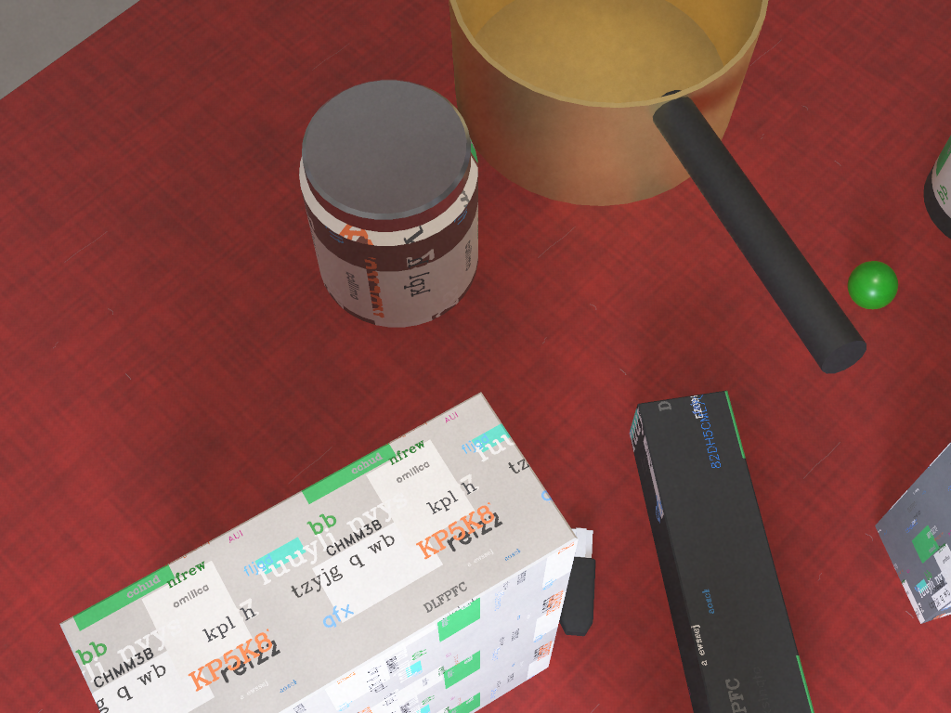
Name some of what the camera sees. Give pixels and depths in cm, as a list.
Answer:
- plug (579, 588): 61.0 cm

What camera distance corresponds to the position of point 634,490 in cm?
64.4

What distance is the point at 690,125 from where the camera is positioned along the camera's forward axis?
622mm

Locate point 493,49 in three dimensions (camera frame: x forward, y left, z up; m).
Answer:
(0.761, -0.011, 0.185)

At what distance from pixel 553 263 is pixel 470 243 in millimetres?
71

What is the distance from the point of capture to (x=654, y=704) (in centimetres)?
59.8

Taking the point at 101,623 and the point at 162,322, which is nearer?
the point at 101,623

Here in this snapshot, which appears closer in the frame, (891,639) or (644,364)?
(891,639)

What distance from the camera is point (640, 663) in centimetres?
60.6

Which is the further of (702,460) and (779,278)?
(702,460)

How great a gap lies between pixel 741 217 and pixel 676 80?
19.1 centimetres

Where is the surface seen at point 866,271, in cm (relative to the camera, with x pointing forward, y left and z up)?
(67.1, -20.8, 4.5)

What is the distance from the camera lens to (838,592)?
62.1cm

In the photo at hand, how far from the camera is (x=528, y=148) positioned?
0.683m

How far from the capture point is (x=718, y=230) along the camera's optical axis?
71.0cm

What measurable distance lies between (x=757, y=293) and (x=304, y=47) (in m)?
0.310

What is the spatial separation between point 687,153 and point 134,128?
1.085ft

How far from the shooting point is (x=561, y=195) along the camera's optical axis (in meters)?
0.713
